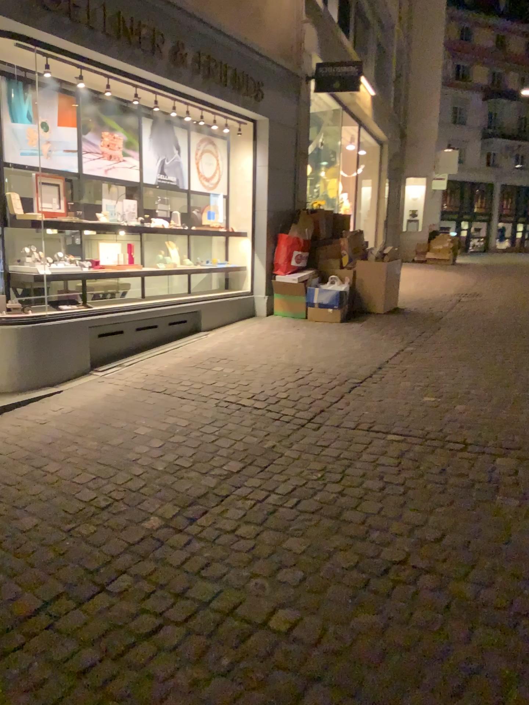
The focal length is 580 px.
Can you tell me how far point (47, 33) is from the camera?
12.8 ft

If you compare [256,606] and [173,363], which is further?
[173,363]

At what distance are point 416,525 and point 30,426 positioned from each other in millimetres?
2432

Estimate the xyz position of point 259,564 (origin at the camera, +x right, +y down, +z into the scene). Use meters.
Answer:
(-0.02, 0.84, 2.23)

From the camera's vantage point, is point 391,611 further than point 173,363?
No

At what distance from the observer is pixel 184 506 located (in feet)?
8.92

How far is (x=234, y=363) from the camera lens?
4.86m

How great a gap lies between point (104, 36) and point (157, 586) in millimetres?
3944

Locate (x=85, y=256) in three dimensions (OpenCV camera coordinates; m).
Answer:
(-1.50, -0.75, 4.92)

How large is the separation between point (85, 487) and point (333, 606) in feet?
4.84

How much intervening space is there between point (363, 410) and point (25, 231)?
2.93 metres

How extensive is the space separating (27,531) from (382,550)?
59.8 inches

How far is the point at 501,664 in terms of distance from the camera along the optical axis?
5.42 feet

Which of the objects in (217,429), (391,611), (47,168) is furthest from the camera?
(47,168)

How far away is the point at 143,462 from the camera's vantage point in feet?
10.4

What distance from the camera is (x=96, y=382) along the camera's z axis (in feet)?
14.6

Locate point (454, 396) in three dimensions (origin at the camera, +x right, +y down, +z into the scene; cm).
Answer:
(129, 35, 394)

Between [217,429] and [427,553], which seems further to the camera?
[217,429]

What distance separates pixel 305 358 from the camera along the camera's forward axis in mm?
4988

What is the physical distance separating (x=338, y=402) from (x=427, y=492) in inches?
54.0

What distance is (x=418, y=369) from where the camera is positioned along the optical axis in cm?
461

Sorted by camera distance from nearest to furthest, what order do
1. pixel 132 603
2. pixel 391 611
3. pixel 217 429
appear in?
pixel 391 611
pixel 132 603
pixel 217 429

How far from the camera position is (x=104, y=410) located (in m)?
3.90
